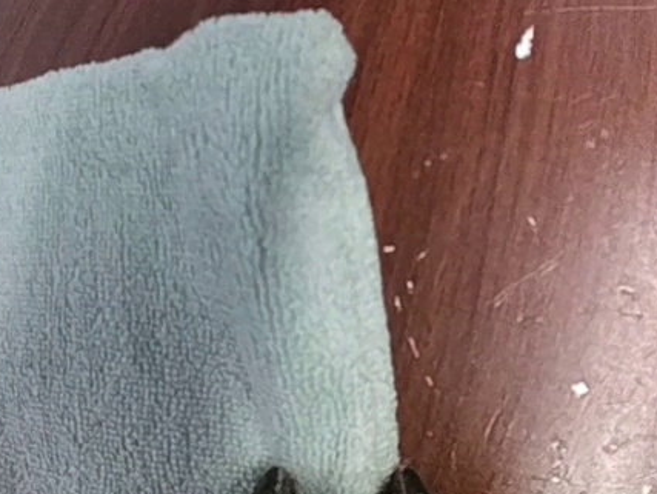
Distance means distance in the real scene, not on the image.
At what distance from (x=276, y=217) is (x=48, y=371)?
0.206ft

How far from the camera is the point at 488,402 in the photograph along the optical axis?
9.7 cm

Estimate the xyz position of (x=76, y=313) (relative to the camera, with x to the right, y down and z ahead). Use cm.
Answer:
(-5.4, 1.5, 10.2)

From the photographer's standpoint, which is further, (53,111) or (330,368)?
(53,111)

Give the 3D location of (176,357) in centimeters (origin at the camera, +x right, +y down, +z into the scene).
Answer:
(-3.0, 2.2, 9.7)

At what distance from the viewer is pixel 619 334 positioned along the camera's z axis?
9.4cm

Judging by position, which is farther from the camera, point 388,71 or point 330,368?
point 388,71

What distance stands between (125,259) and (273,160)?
0.125 ft

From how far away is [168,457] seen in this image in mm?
94

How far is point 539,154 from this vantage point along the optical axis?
0.102 meters

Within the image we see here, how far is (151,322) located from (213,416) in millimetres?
22

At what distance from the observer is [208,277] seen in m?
0.097

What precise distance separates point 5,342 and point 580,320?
0.127 m

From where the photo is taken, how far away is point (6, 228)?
0.358 feet

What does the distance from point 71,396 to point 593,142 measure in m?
0.125

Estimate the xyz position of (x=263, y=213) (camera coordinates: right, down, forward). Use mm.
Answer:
(-12, -6, 94)

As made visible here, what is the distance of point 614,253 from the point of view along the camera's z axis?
9.6 centimetres

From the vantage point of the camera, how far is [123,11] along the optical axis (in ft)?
0.418

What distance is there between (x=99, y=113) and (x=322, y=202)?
5.8cm

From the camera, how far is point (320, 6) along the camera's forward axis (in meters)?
0.116
